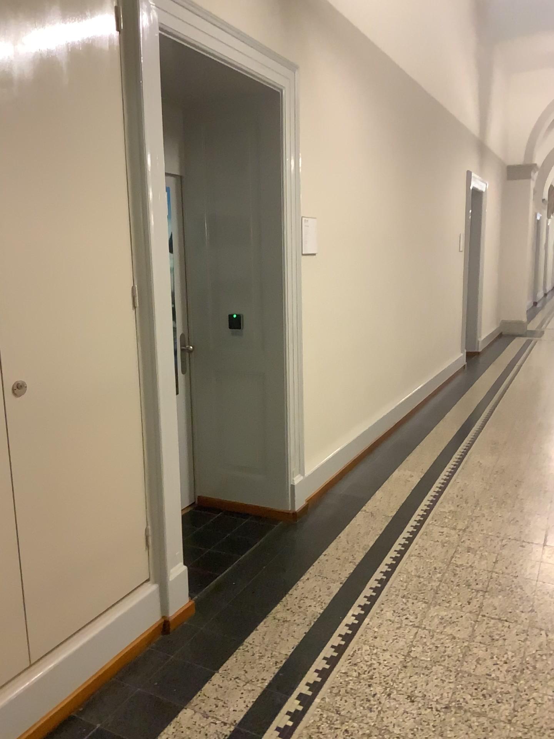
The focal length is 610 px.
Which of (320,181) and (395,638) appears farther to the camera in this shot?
(320,181)

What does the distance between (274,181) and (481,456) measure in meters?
2.58

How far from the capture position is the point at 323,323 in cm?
394

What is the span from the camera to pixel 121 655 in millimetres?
2279

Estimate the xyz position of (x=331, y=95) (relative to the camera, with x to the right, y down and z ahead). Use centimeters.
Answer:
(35, -166, 384)

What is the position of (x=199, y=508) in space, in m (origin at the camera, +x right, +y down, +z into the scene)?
(-0.47, 0.90, 3.79)

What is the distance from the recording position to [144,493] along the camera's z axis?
7.95 feet

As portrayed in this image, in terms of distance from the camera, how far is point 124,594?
2352 mm

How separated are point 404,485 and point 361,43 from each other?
3090 millimetres

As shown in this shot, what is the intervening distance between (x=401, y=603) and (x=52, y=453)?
164 cm

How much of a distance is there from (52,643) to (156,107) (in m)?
1.90

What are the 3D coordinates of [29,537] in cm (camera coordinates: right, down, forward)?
(-77, 54, 190)

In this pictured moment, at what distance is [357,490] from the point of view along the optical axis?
3.99 m

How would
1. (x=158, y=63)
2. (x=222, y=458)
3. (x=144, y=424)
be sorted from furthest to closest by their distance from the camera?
1. (x=222, y=458)
2. (x=158, y=63)
3. (x=144, y=424)

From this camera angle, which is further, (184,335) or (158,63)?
(184,335)

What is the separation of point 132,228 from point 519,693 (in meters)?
2.13

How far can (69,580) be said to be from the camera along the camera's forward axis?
208 centimetres

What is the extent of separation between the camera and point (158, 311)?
234cm

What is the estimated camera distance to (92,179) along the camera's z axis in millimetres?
2062

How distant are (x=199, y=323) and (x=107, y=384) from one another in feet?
4.99

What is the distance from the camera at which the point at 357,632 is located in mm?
2484

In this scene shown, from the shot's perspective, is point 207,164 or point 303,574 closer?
point 303,574

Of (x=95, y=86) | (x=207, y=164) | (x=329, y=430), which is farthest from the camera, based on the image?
(x=329, y=430)
